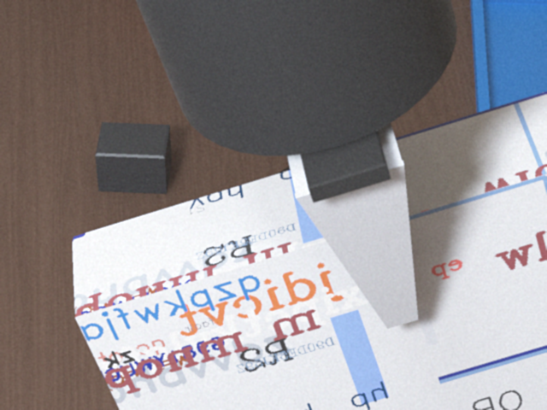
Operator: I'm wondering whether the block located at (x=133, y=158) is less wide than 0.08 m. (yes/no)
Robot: Yes.
